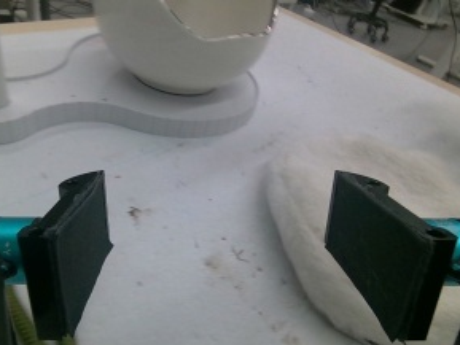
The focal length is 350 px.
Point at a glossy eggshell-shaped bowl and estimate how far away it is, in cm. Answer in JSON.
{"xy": [188, 43], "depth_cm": 21.6}
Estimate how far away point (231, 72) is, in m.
0.248
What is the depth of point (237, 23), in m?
0.274
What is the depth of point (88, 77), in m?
0.263
